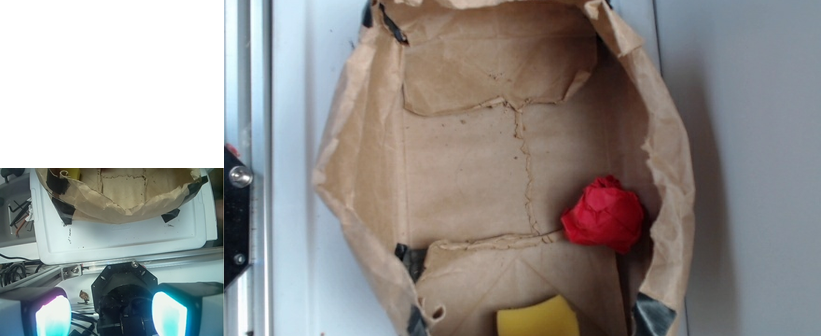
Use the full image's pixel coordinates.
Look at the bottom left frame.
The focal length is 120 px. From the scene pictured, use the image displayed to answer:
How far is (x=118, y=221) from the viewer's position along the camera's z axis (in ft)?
0.562

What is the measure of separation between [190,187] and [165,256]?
16.9cm

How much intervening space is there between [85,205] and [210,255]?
12.53 inches

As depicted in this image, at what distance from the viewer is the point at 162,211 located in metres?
0.168

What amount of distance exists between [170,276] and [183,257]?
0.187ft

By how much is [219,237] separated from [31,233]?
54.7cm

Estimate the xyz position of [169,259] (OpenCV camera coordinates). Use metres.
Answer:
(0.156, 0.016, 0.281)

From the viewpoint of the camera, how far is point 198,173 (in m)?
0.145

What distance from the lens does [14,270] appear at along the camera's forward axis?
32.3 centimetres

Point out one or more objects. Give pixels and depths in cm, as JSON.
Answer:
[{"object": "silver aluminium rail", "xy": [157, 261], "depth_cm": 28.4}]

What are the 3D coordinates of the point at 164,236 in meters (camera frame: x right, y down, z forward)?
(0.140, -0.041, 0.275)

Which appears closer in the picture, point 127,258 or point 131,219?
point 131,219

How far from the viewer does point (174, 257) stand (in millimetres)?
280

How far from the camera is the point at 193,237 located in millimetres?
272

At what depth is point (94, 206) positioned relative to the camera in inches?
6.18

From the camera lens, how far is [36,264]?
32.1 centimetres
